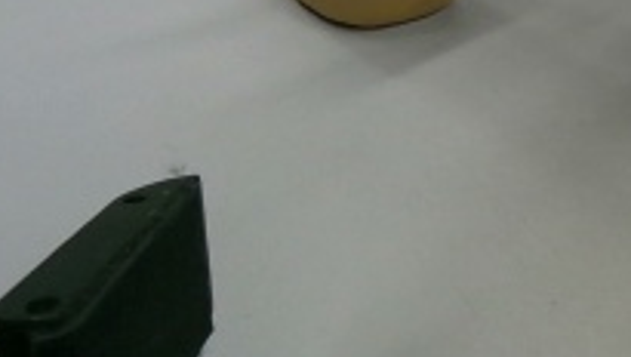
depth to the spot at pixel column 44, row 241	18.6 centimetres
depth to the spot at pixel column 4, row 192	19.6 centimetres
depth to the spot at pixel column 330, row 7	26.8 centimetres
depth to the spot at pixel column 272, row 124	22.9 centimetres
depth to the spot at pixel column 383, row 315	18.1 centimetres
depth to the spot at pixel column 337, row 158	22.2 centimetres
